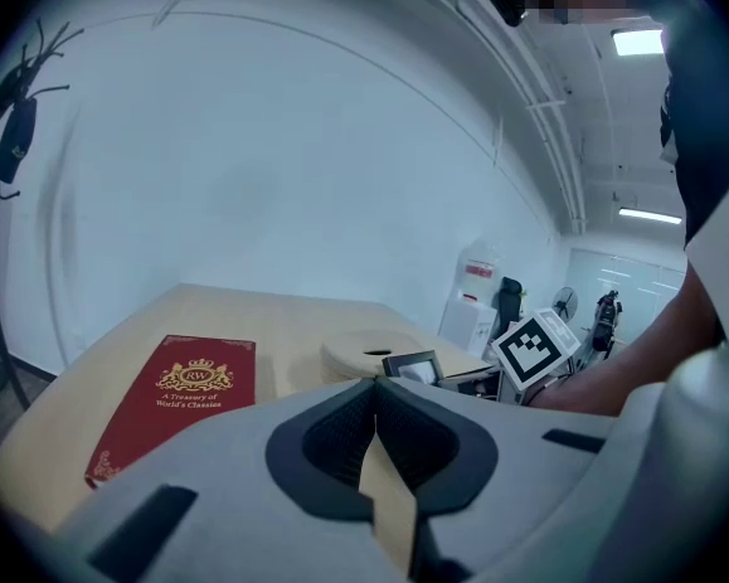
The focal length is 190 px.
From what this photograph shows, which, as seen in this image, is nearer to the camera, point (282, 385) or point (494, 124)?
point (282, 385)

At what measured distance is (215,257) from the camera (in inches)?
25.97

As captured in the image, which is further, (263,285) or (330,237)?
(330,237)

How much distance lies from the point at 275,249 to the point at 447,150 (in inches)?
49.14

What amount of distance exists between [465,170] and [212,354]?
1.651 meters

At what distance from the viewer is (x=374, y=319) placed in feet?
2.532

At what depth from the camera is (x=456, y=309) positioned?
130.5cm

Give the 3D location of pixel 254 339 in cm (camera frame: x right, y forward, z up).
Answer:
(-26.4, 41.9, -11.7)

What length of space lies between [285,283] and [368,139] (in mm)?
827

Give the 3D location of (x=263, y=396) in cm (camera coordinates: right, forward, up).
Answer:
(-16.2, 26.6, -16.9)

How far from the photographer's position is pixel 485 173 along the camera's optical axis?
125.1 cm

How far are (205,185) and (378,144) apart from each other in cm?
82.8

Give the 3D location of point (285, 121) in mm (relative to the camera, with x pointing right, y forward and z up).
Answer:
(-348, 615, 732)

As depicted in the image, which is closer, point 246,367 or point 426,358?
point 246,367

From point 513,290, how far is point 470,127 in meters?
1.635

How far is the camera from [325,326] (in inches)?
23.44

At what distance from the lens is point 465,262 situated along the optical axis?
1304 mm

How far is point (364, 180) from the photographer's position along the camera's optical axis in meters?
0.857

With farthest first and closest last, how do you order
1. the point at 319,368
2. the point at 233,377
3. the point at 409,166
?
the point at 409,166, the point at 319,368, the point at 233,377

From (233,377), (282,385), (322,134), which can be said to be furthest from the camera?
(322,134)

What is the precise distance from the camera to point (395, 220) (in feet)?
3.277

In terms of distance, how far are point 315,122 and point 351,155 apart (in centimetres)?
23.1

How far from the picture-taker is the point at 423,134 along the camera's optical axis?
0.922m
